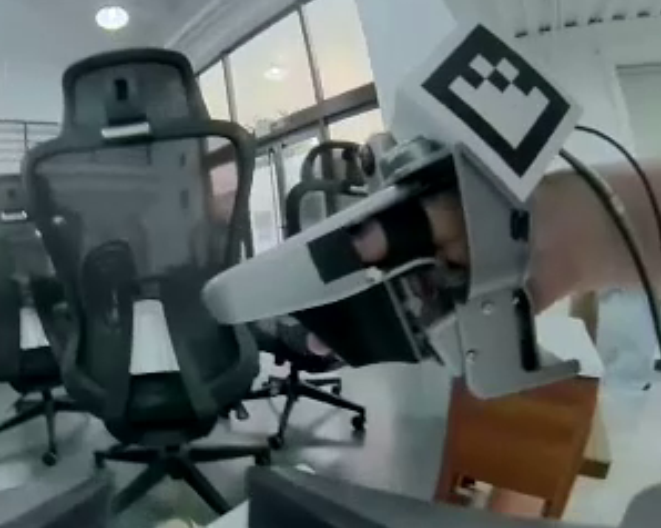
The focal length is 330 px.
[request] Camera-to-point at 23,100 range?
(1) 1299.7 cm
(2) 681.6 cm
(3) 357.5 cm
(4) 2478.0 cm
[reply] 3
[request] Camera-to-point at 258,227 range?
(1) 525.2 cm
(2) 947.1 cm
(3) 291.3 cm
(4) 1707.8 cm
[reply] 1
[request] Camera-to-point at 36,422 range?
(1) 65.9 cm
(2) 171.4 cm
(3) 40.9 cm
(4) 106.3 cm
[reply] 4
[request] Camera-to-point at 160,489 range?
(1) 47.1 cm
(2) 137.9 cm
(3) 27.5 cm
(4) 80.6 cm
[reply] 4
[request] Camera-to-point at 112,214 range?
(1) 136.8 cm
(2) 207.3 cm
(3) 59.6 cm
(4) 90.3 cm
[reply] 3
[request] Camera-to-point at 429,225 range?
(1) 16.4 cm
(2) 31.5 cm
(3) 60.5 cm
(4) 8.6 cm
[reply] 1
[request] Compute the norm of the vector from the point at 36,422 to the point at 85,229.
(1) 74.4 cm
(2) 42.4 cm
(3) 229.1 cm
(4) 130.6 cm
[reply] 4
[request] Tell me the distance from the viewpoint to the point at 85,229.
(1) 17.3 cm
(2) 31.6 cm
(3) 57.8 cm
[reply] 3
